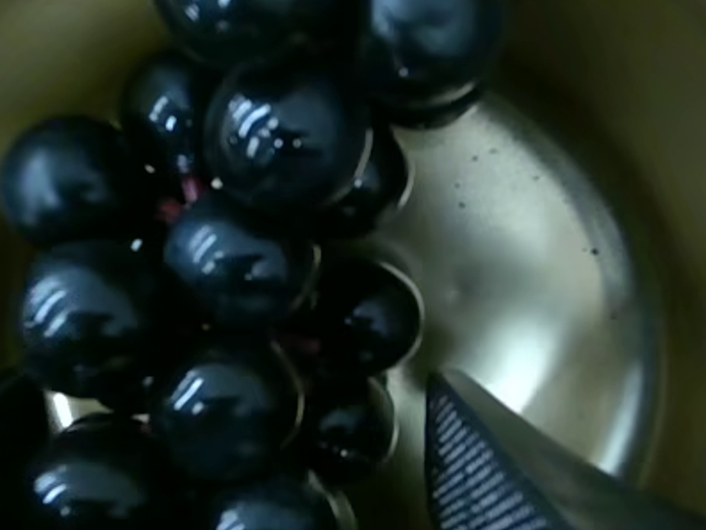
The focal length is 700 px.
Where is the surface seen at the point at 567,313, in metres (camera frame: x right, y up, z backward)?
(0.041, -0.009, -0.136)

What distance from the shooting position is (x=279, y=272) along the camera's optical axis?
91mm

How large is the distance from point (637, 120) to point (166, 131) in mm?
70

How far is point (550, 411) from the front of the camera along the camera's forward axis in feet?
0.458

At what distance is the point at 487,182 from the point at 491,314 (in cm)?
2.6

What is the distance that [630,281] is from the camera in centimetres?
13.2

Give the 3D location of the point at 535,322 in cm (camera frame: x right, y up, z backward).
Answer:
(3.5, -1.1, -13.7)

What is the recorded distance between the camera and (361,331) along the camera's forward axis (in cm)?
10.8

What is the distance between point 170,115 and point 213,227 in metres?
0.017

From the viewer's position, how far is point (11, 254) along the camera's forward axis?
0.133m

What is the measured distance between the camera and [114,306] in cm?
8.8

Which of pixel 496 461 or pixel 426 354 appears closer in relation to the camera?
pixel 496 461

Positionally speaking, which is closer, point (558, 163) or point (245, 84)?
point (245, 84)

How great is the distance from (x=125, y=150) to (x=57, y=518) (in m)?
0.049

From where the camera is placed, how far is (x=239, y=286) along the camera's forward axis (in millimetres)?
89

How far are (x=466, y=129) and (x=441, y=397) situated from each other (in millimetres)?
51

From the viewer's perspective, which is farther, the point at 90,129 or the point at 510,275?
the point at 510,275

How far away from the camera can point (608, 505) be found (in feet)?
0.237

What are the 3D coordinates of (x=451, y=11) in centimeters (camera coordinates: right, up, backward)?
(1.2, 3.0, -8.1)

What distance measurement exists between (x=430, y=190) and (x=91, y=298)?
7.0 centimetres

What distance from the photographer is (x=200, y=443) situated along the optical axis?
0.294ft
